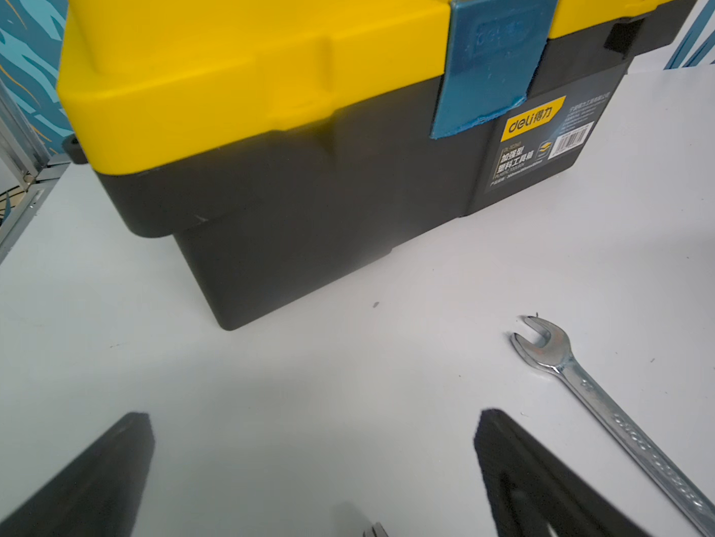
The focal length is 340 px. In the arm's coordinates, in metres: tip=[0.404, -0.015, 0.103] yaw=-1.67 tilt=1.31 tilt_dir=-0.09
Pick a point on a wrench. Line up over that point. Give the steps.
Wrench: pixel (551, 357)
Where the gripper would land: (321, 504)
Offset right in the image ≈ 0.131 m
Offset up in the image ≈ 0.060 m
Image right, in the arm's axes = (cos(yaw), sin(yaw)) = (cos(-1.67), sin(-1.67)) = (-0.099, -0.995)
Image up, in the arm's axes = (-sin(yaw), cos(yaw)) = (0.995, -0.099)
Move = offset right × image right + offset up × image up = 0.131 × (-0.099, -0.995) + 0.060 × (0.995, -0.099) = (0.047, -0.136) m
Target = tip + move = (0.404, -0.015) + (0.047, -0.136) = (0.451, -0.151) m
Length of the move = √(0.047² + (-0.136)²) = 0.144 m
Lined up before moving (within 0.02 m)? 0.144 ≥ 0.02, so no
